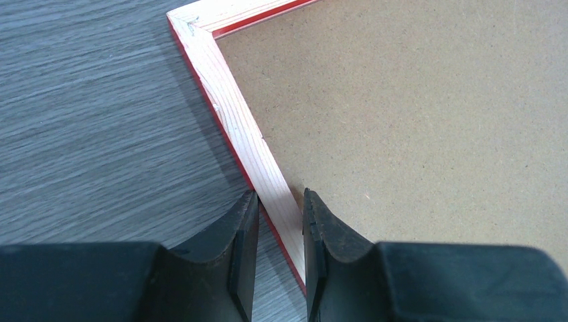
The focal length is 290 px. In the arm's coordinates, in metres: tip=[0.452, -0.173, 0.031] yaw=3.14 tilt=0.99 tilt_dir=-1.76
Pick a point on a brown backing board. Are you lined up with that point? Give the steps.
Brown backing board: pixel (405, 93)
Where the gripper would land if lowered straight down: (278, 197)
Gap right in the picture ≈ 0.079 m
Gap up in the picture ≈ 0.062 m
Picture right, in the arm's axes = (cos(yaw), sin(yaw)) = (cos(3.14), sin(3.14)) = (-1.000, 0.002)
Picture up, in the arm's axes = (-sin(yaw), cos(yaw)) = (-0.002, -1.000)
Move = gap right * picture right + gap up * picture up = 0.079 * (-1.000, 0.002) + 0.062 * (-0.002, -1.000) = (-0.079, -0.062) m
Goal = tip + move = (0.452, -0.173) + (-0.079, -0.062) = (0.373, -0.235) m
Length of the move = sqrt((-0.079)^2 + (-0.062)^2) = 0.100 m
Lined up (within 0.02 m)? 0.100 >= 0.02, so no
